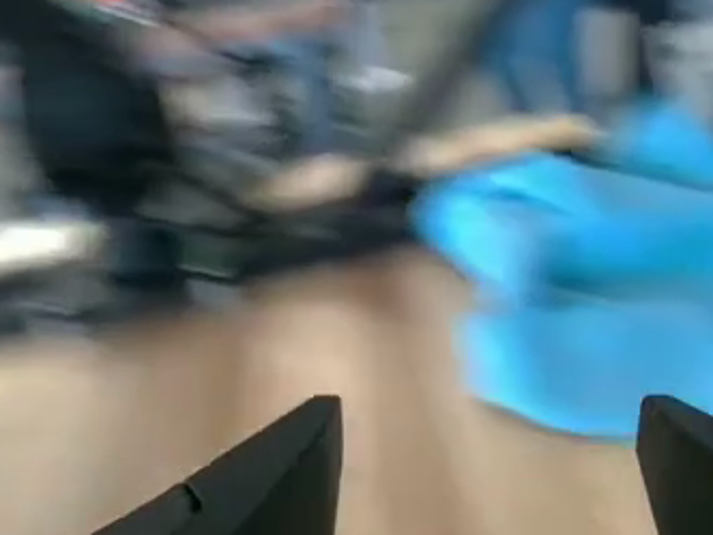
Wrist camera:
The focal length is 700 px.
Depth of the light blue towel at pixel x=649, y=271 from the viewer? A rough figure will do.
Approx. 361mm.
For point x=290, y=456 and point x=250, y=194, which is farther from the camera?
Point x=250, y=194.
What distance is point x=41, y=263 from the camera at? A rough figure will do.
Approx. 562mm.
